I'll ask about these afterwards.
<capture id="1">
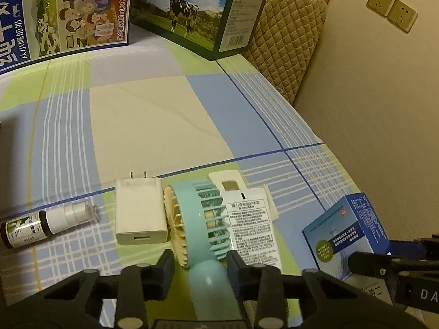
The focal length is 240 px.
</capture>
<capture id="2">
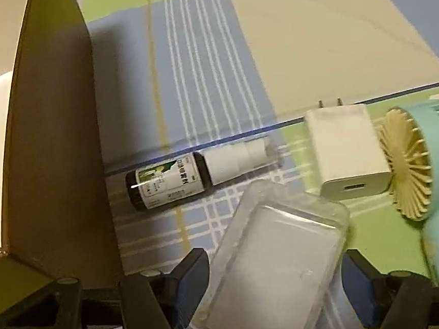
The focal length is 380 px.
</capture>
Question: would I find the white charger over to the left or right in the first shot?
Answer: Left.

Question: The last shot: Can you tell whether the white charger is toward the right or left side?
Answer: Right.

